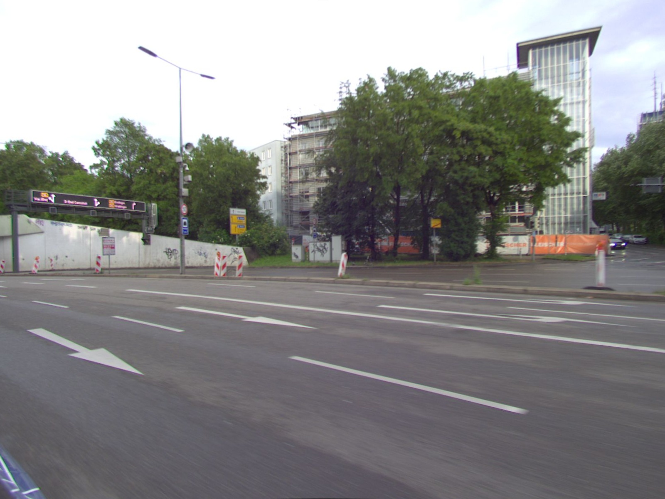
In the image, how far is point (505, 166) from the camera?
102 feet

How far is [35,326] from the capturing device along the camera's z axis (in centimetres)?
806

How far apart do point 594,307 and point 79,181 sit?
66473mm

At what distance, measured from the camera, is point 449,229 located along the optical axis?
30516 mm

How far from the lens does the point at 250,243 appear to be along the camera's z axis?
39.0 m

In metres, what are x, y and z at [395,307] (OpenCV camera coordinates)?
(1.40, 1.25, 9.20)

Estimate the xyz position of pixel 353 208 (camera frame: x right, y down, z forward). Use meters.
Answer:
(1.75, -3.41, 35.10)

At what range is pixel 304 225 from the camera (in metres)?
61.3

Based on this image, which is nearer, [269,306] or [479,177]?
[269,306]

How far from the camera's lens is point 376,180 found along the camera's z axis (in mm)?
29055

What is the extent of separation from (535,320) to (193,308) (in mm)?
7357

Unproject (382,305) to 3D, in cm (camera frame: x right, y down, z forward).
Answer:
(114, 123, 950)

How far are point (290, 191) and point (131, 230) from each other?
2248 centimetres

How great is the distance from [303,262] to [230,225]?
9.30 metres

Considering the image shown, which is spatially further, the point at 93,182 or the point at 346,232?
the point at 93,182

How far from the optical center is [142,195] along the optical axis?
4779 centimetres

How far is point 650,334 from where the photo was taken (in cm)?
615

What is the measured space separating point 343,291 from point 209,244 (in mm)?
29848

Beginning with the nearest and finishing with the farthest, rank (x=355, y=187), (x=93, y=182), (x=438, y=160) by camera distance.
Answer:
(x=438, y=160), (x=355, y=187), (x=93, y=182)

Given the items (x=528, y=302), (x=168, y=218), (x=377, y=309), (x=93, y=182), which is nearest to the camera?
(x=377, y=309)

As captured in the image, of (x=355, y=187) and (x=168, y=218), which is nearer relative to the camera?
(x=355, y=187)

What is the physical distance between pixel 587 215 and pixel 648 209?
103 feet

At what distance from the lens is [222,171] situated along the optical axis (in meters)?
39.7
